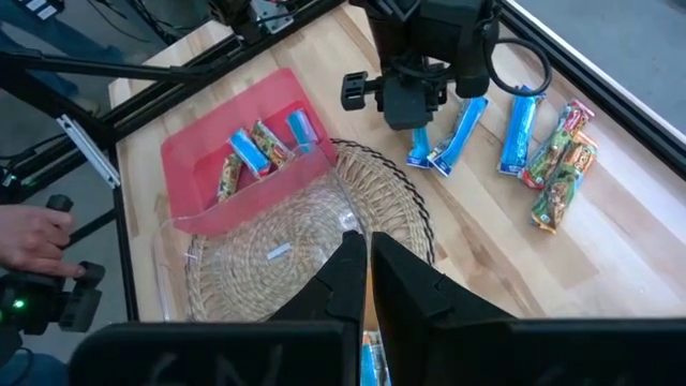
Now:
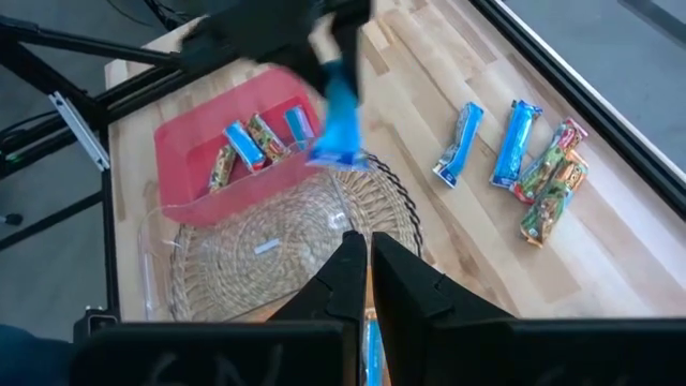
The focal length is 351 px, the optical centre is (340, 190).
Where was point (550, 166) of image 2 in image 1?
[557, 150]
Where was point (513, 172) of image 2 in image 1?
[521, 158]
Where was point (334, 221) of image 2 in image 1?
[344, 221]
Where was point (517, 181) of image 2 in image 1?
[525, 168]
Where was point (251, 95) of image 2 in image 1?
[252, 103]
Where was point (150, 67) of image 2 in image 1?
[152, 82]
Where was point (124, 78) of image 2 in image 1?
[128, 96]
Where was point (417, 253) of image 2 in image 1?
[428, 248]
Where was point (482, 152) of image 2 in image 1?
[487, 141]
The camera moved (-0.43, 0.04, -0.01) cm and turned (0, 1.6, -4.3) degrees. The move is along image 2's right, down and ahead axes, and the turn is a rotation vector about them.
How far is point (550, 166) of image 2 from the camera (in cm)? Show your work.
In image 1: (557, 150)
Lens distortion: small
Without the rotation = (557, 150) rotated by (0, -1.6, 4.3) degrees = (546, 166)
Disparity in x = 546 − 550 = -4 px, too small to triangulate
Depth ≈ 43.0 cm
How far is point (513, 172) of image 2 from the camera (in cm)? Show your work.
In image 1: (521, 158)
Lens distortion: small
Without the rotation = (521, 158) rotated by (0, -1.6, 4.3) degrees = (511, 172)
Disparity in x = 511 − 513 = -2 px, too small to triangulate
Depth ≈ 44.7 cm
